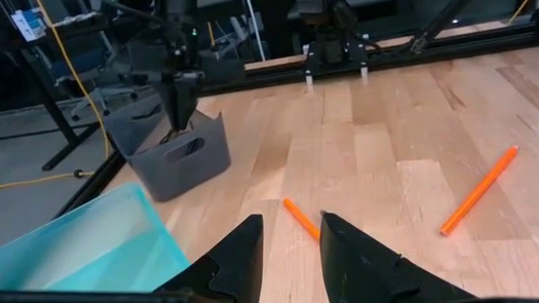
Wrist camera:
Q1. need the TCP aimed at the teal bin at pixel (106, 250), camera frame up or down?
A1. Camera frame says down.

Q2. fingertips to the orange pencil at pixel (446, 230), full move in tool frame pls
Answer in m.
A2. You'd move 0.160 m right, 0.100 m down and 0.176 m forward.

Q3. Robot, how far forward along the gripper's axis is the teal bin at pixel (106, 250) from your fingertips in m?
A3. Still 0.248 m.

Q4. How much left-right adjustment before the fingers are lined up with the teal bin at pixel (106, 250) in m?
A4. From here, 0.201 m left.

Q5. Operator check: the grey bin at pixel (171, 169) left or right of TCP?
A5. Left, as far as I can tell.

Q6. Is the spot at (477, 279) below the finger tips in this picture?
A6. Yes.

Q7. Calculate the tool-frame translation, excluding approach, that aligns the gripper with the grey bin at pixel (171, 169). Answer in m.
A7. In the tool frame, pointing the fingers straight at the grey bin at pixel (171, 169) calls for a shift of 0.129 m left and 0.088 m down.

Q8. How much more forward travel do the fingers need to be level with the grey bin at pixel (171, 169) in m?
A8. Approximately 0.311 m.

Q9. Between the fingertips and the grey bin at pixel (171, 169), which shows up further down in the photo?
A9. The fingertips are further down in the photo.

